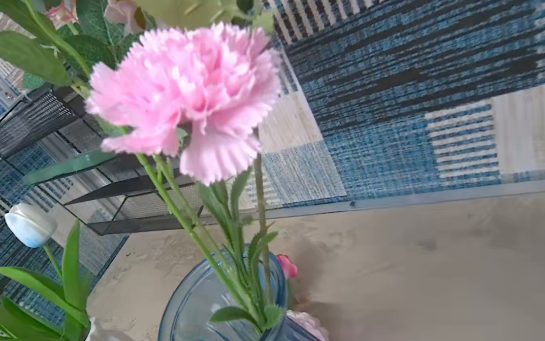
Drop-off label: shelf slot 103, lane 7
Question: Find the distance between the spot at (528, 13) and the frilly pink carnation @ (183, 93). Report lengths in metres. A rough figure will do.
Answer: 0.40 metres

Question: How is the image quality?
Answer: Somewhat soft, with smeared fine detail

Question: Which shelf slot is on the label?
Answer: Slot 103

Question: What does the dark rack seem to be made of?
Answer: Black metal, partly wire mesh

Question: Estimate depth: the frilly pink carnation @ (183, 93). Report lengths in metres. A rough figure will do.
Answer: 0.11 metres

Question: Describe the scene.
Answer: A frilly pink flower on a green stem stands in a bluish clear vase on a mottled beige-gray surface. A white tulip-like flower and green leaves are at the left, near a dark metal rack. Behind them is a patterned blue, black and cream backdrop.

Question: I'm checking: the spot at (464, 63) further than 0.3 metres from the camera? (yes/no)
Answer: yes

